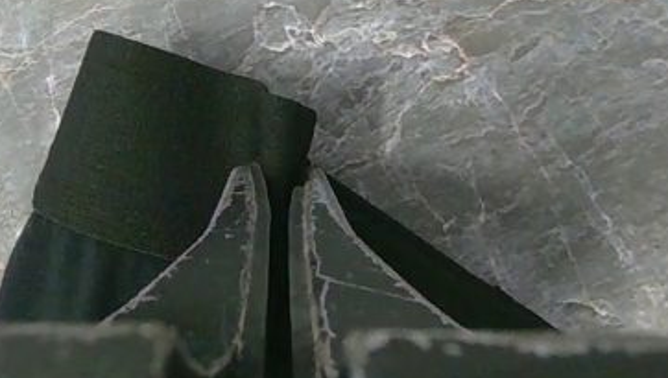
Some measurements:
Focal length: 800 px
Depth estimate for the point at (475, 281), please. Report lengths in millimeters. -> About 152 mm
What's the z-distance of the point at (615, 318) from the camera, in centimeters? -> About 14.6 cm
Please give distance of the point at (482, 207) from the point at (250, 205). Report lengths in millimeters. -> About 52 mm
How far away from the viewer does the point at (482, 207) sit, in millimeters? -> About 153 mm
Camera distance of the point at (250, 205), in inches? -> About 4.7 in
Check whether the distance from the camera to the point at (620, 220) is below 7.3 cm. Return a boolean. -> False
